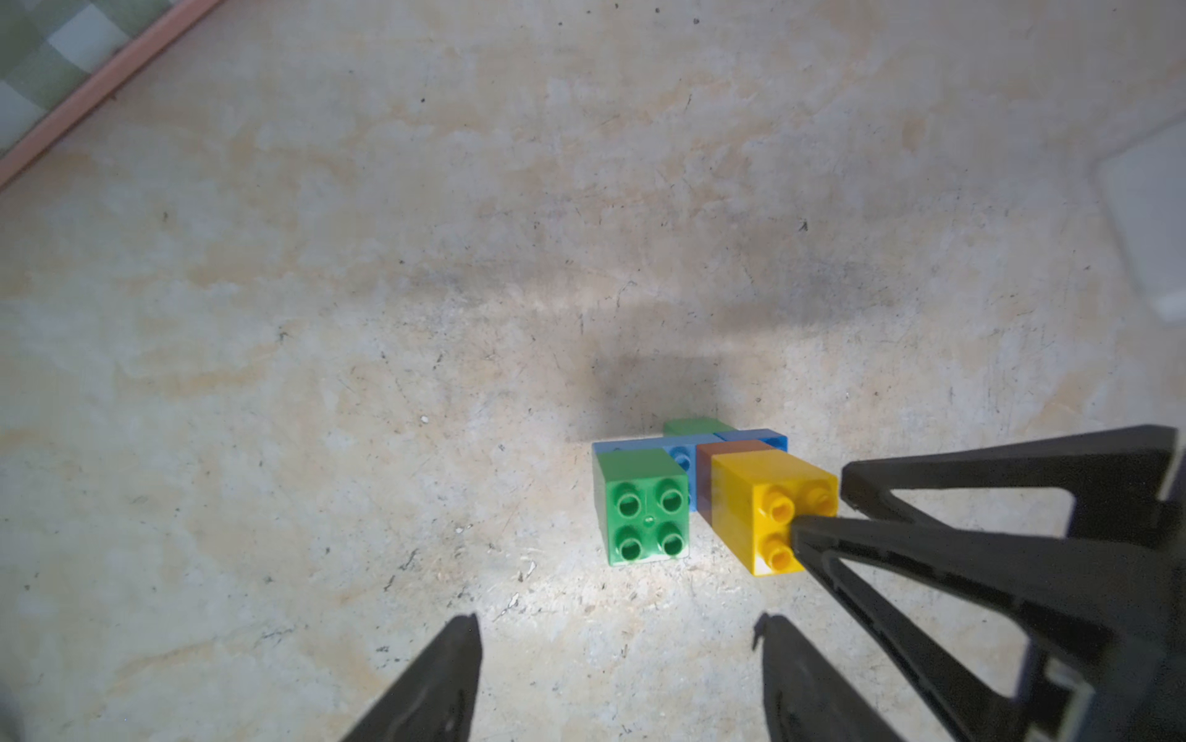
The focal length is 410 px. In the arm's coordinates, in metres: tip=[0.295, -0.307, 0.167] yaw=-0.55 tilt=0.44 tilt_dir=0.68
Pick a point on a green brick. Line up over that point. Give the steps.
Green brick: pixel (645, 507)
Where the gripper would land: (568, 467)
Offset right in the picture ≈ 0.024 m
Offset up in the picture ≈ 0.007 m (measured in the arm's xy plane; from this camera angle, the point appears below the landing spot)
Picture right, in the arm's axes = (cos(yaw), sin(yaw)) = (cos(-0.55), sin(-0.55)) = (0.853, -0.523)
Picture up, in the arm's axes = (-sin(yaw), cos(yaw)) = (0.523, 0.853)
Move = offset right * picture right + offset up * picture up = 0.024 * (0.853, -0.523) + 0.007 * (0.523, 0.853) = (0.024, -0.007) m
Goal = tip + move = (0.295, -0.307) + (0.024, -0.007) = (0.319, -0.314) m
Length of the move = sqrt(0.024^2 + (-0.007)^2) = 0.025 m
Lined up already (within 0.02 m)? 0.025 >= 0.02, so no
